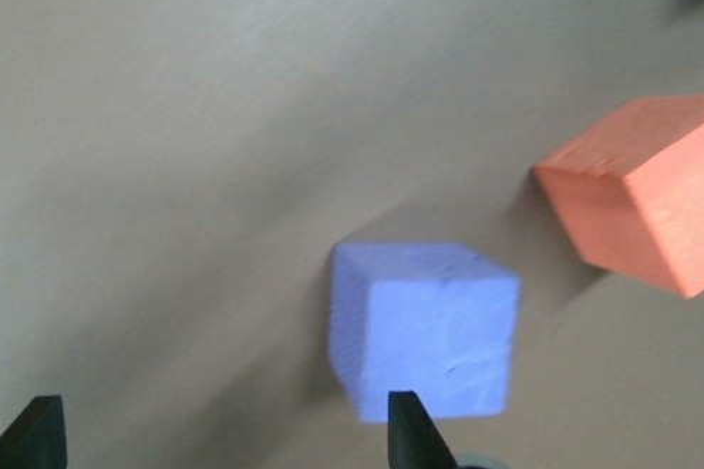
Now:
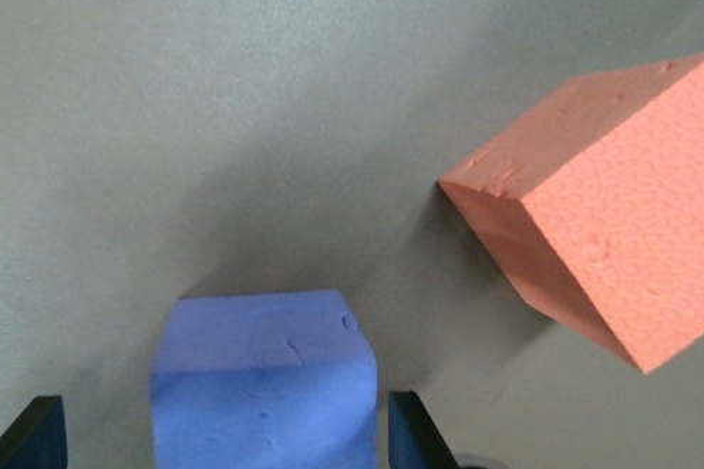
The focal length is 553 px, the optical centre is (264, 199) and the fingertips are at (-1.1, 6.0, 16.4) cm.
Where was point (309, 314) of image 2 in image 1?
[447, 255]
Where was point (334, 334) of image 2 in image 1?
[480, 265]
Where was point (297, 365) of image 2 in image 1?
[465, 281]
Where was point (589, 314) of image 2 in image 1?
[652, 258]
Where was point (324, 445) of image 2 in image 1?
[479, 338]
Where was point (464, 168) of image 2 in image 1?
[557, 158]
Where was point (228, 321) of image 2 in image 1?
[391, 256]
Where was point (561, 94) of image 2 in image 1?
[627, 110]
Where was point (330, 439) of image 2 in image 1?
[483, 335]
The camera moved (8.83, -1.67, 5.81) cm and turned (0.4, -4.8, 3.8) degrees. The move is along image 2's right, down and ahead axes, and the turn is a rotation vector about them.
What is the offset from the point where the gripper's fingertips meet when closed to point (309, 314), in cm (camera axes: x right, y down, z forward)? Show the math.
In image 1: (447, 255)
Lens distortion: small
With the camera's turn undone = (447, 255) rotated by (-0.4, 4.8, -3.8) degrees = (504, 247)
Disparity in x = 504 − 309 = 195 px
Pixels from centre = 504 − 264 = 240 px
Depth = (focal length × move right − pixels from centre × move ahead) ÷ disparity = (553 × 8.83 − 240 × 5.81) ÷ 195 = (4882.99 − 1394.4) ÷ 195 = 3488.59 ÷ 195 = 17.9 cm
Right of the camera = (x − centre x) × depth ÷ focal length = (309 − 264) × 17.9 ÷ 553 = 1.5 cm
Down from the camera = (y − centre y) × depth ÷ focal length = (314 − 199) × 17.9 ÷ 553 = 3.7 cm
From the fingertips = (right, down, depth) − fingertips = (1.5, 3.7, 17.9) − (-1.1, 6.0, 16.4) = (2.6, -2.3, 1.5) cm
Between the fingers? no
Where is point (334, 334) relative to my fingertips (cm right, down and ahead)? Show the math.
In image 1: (480, 265)
Lens distortion: small
With the camera's turn undone = (480, 265) rotated by (-0.4, 4.8, -3.8) degrees = (540, 255)
Disparity in x = 540 − 334 = 206 px
Pixels from centre = 540 − 264 = 276 px
Depth = (focal length × move right − pixels from centre × move ahead) ÷ disparity = (553 × 8.83 − 276 × 5.81) ÷ 206 = (4882.99 − 1603.56) ÷ 206 = 3279.43 ÷ 206 = 15.9 cm
Right of the camera = (x − centre x) × depth ÷ focal length = (334 − 264) × 15.9 ÷ 553 = 2.0 cm
Down from the camera = (y − centre y) × depth ÷ focal length = (334 − 199) × 15.9 ÷ 553 = 3.9 cm
From the fingertips = (right, down, depth) − fingertips = (2.0, 3.9, 15.9) − (-1.1, 6.0, 16.4) = (3.1, -2.1, -0.5) cm
Between the fingers? no
